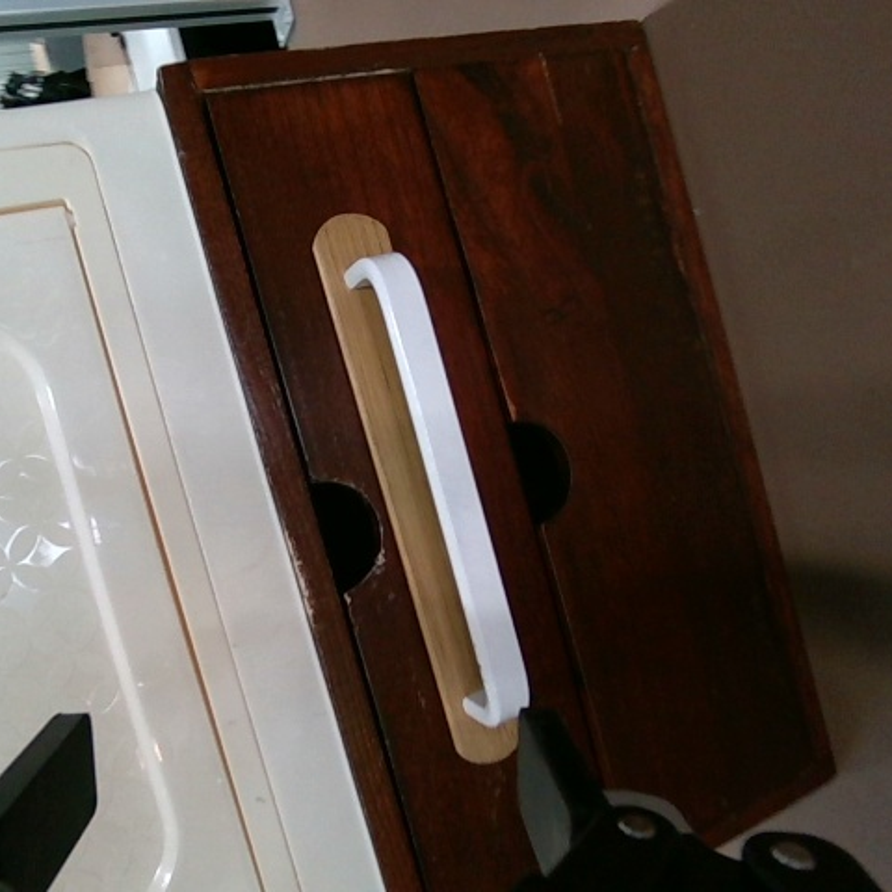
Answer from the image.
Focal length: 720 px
left/right + up/down from the tool axis to the bar handle seen at (435, 484) Slide 3.9 cm right and 3.0 cm up.
Please say distance from gripper finger tip until the drawer seen at (536, 426). It measures 15.9 cm.
Estimate the left/right move needed to align the gripper with the strip seen at (387, 539). 2.5 cm right.
Give the vertical distance between the gripper's pointing direction and the strip seen at (387, 539) in the hand-mounted camera view. 0.5 cm up.
How far in front of the tool tip does the strip seen at (387, 539) sit along the tool axis, ignoring sideways offset? It's 10.3 cm.
would 5.8 cm of forward travel leave the gripper short of the bar handle seen at (435, 484)
Reply YES or NO. YES.
